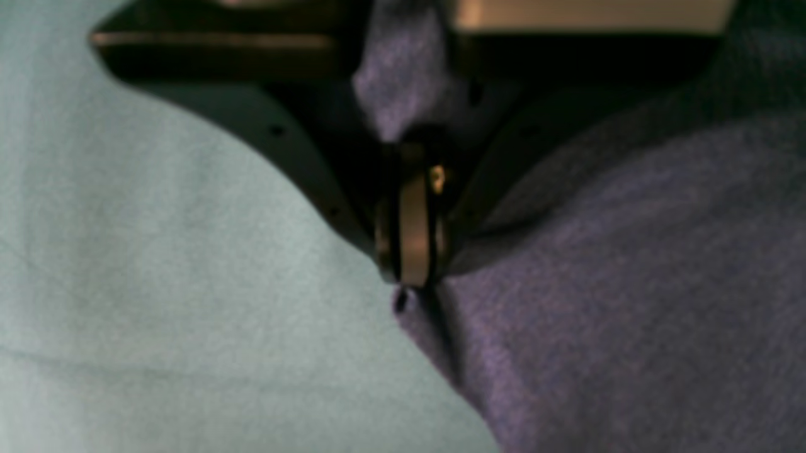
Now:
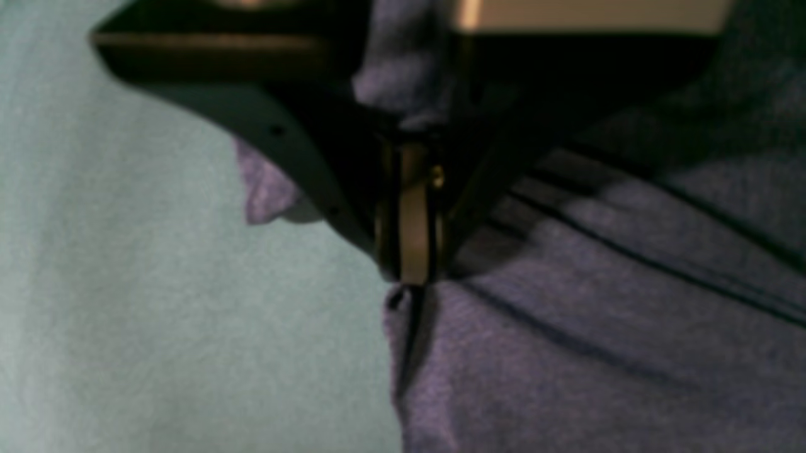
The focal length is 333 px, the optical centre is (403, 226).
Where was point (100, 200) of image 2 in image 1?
[64, 18]
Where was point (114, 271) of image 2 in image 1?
[91, 75]
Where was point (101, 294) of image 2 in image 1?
[84, 103]
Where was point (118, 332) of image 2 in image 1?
[111, 131]
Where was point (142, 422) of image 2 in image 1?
[162, 209]
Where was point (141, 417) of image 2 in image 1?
[159, 204]
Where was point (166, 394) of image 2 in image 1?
[178, 170]
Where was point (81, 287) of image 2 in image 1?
[63, 108]
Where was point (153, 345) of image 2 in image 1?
[149, 128]
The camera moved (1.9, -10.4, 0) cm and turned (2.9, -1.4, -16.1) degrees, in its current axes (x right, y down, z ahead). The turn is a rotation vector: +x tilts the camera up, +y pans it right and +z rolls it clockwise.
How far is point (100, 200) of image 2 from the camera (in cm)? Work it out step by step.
Match in image 1: (64, 18)
Lens distortion: too large to triangulate
Estimated depth: about 14.3 cm
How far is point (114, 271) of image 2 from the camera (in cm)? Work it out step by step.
Match in image 1: (91, 75)
Lens distortion: small
With the camera's turn undone = (91, 75) rotated by (-2.9, 1.4, 16.1) degrees = (163, 23)
Shift in y = 23 - 271 = -248 px
Pixels from centre = 23 - 226 = -203 px
Depth = (focal length * move down - pixels from centre * move ahead) / shift = (333 * (-10.4) - (-203) * 0) / (-248) = (-3463.2 - 0) / (-248) = -3463.2 / (-248) = 14.0 cm
